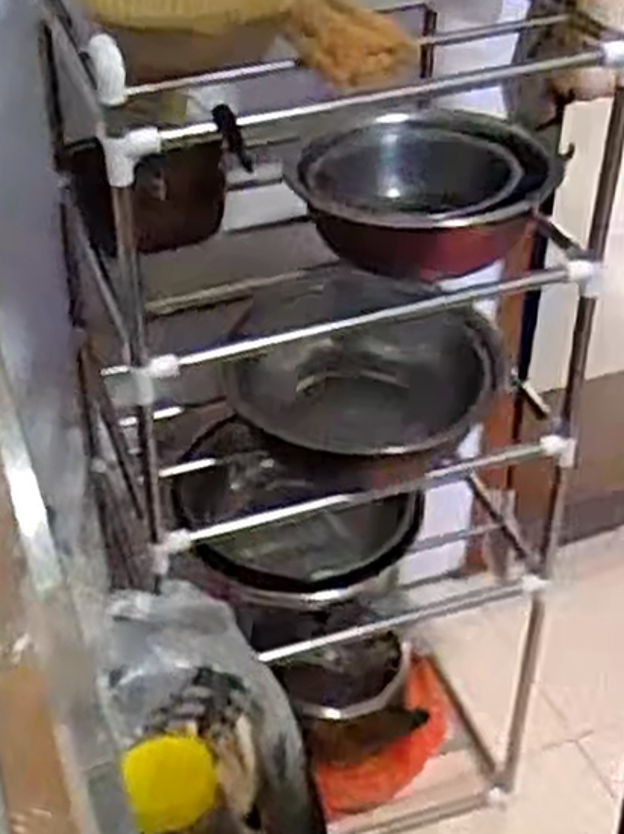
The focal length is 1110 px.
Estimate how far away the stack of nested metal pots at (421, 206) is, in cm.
96.5
